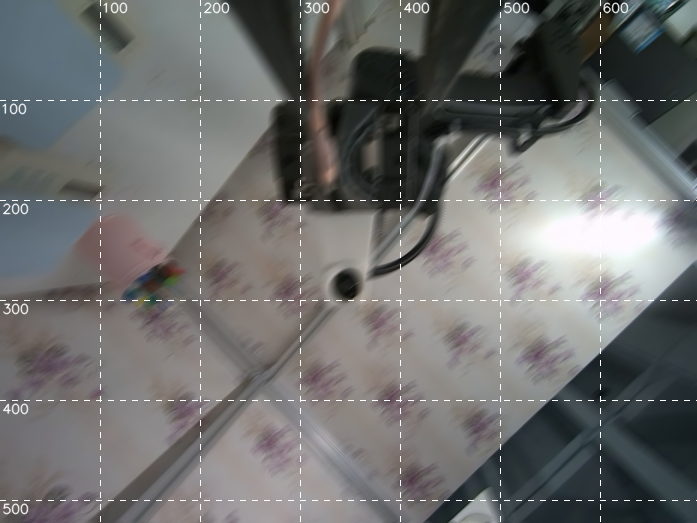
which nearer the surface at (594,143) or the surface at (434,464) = The surface at (594,143)
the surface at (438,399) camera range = 73.9 cm
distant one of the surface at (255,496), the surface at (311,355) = The surface at (311,355)
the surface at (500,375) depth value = 71.4 cm
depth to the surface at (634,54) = 67.4 cm
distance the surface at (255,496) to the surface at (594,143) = 103.0 cm
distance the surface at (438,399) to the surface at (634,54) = 94.2 cm
